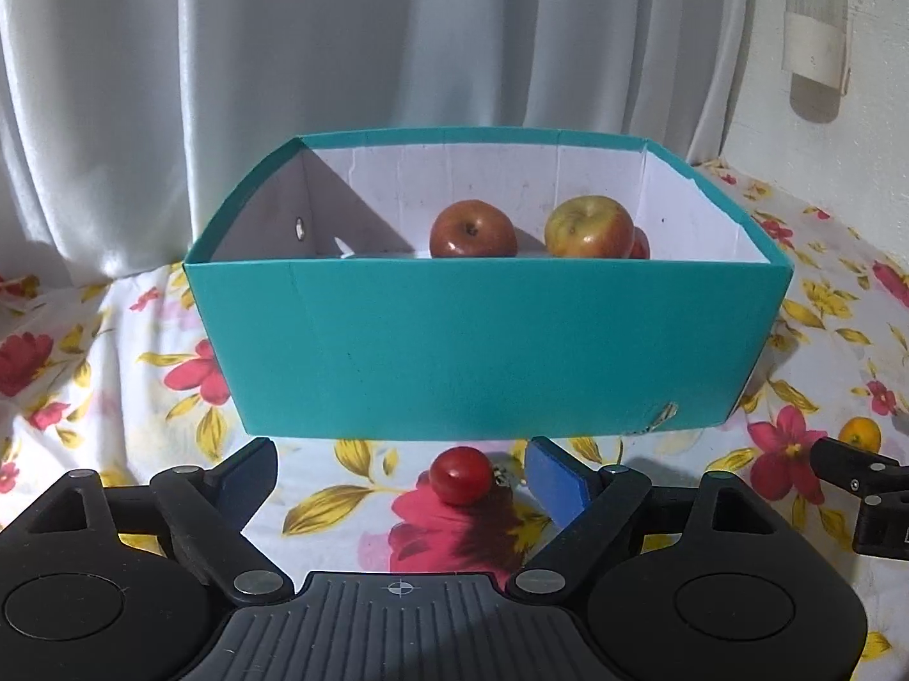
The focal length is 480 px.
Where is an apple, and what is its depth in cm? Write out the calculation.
Pixel: (469, 227)
Endpoints: (431, 228), (513, 228)
Span in the image = 513 − 431 = 82 px
True span ≈ 5.9 cm
Distance = focal length × true span / span in the image = 480 × 5.9 / 82 = 34.5 cm
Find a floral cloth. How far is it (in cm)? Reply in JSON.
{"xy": [11, 383], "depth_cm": 29.7}
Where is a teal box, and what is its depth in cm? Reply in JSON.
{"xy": [338, 331], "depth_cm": 20.3}
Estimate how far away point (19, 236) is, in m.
0.36
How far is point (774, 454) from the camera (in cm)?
20.6
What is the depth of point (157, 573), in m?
0.06
